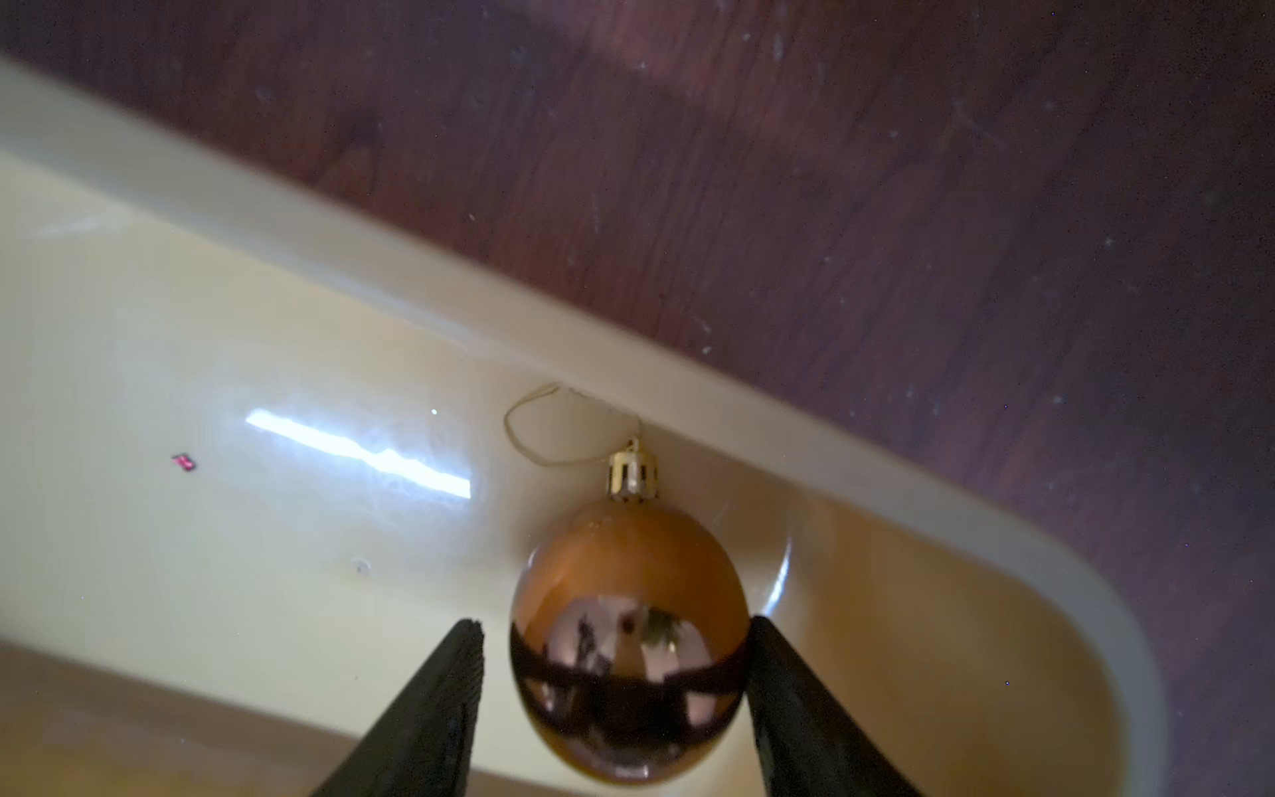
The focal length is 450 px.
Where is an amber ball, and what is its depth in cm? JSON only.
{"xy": [631, 607], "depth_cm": 7.7}
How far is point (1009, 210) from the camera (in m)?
0.102
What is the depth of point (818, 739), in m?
0.065
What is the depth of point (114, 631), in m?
0.113
